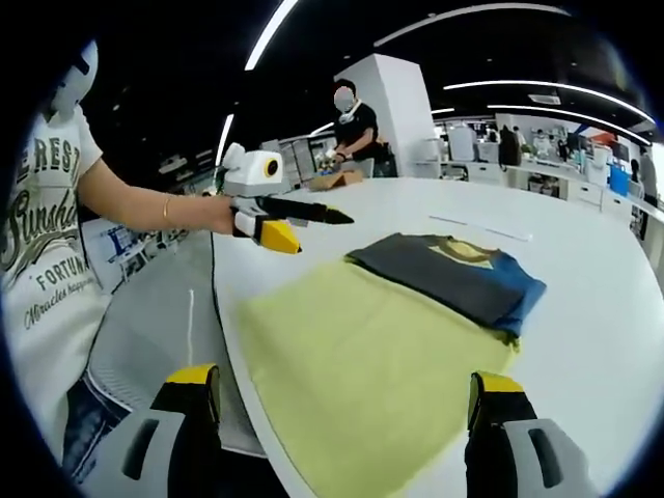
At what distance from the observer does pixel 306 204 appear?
11.55 inches

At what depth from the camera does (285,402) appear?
0.638 feet

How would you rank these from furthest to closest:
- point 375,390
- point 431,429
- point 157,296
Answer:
1. point 157,296
2. point 375,390
3. point 431,429

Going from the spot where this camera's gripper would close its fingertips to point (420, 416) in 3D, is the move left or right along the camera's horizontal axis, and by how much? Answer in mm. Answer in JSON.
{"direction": "right", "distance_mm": 58}

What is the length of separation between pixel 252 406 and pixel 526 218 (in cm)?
73.6

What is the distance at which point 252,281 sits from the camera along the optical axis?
45.2 cm

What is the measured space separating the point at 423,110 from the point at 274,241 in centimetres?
343.0

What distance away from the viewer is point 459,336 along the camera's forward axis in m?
0.218

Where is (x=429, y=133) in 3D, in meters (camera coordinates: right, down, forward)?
(1.284, -2.010, 2.596)

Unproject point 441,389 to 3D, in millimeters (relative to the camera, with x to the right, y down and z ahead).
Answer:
(94, 113, 170)

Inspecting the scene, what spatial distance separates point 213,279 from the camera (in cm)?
52.0

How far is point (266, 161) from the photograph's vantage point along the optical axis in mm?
256

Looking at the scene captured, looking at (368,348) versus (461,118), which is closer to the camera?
(368,348)

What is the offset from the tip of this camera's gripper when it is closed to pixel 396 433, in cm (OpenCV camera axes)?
(3.6, 8.4, 1.7)

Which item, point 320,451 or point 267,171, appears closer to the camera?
point 320,451

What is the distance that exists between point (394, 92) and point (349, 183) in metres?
1.974

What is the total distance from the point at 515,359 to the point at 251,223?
0.325 metres

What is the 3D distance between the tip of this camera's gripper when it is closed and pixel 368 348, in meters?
0.120

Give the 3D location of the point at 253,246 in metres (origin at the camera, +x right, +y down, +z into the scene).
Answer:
(-0.287, -0.076, 0.675)

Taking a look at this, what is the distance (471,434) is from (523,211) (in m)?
0.724

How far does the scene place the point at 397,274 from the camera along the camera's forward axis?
0.349 m

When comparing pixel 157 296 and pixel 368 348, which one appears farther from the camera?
pixel 157 296

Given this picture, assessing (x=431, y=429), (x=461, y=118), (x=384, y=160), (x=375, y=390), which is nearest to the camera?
(x=431, y=429)

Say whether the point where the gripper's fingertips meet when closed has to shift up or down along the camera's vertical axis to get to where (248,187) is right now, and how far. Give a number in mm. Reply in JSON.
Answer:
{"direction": "up", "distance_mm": 161}

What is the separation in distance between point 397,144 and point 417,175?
1.664 feet

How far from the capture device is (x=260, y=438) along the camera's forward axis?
159mm

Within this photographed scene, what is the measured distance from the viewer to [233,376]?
0.778 feet
